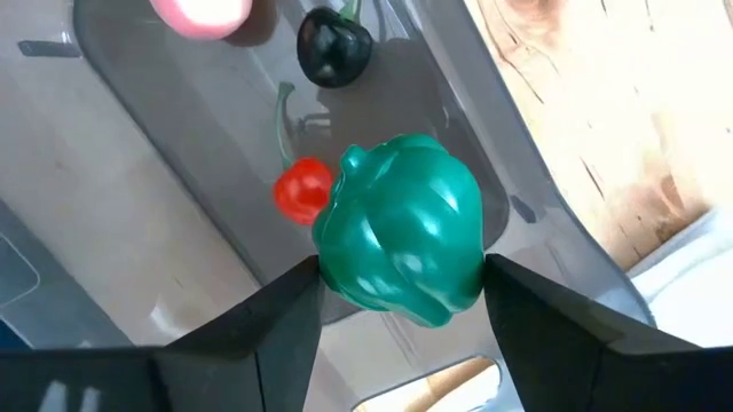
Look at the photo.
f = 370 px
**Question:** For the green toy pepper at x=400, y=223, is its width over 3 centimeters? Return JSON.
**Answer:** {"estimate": true}

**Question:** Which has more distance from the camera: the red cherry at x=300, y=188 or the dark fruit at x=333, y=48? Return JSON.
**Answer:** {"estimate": "red cherry"}

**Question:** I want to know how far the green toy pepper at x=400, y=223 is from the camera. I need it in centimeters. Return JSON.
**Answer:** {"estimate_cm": 8.7}

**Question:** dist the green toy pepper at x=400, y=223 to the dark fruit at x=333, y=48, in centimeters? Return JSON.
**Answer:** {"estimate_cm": 7.0}

